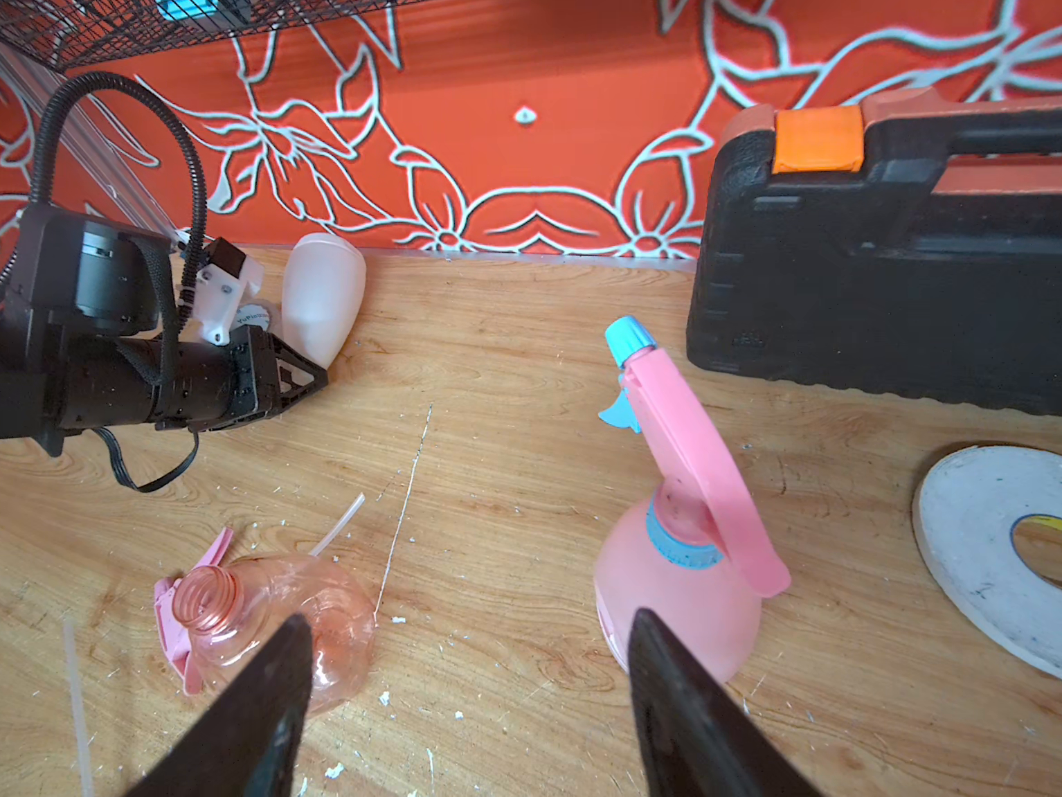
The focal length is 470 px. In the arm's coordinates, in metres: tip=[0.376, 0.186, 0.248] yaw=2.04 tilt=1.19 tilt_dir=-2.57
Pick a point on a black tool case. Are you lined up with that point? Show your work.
Black tool case: pixel (921, 274)
Going straight down, the gripper lands at: (568, 746)
Gap right in the image ≈ 0.211 m
Gap up in the image ≈ 0.169 m
Image right, in the arm's axes = (cos(yaw), sin(yaw)) = (cos(2.04), sin(2.04)) = (-0.452, 0.892)
Image up, in the arm's axes = (-sin(yaw), cos(yaw)) = (-0.892, -0.452)
Move = gap right * image right + gap up * image up = 0.211 * (-0.452, 0.892) + 0.169 * (-0.892, -0.452) = (-0.246, 0.112) m
Target = tip + move = (0.376, 0.186) + (-0.246, 0.112) = (0.130, 0.298) m
Distance to move = sqrt((-0.246)^2 + 0.112^2) = 0.270 m
Lined up (within 0.02 m)? 0.270 >= 0.02, so no
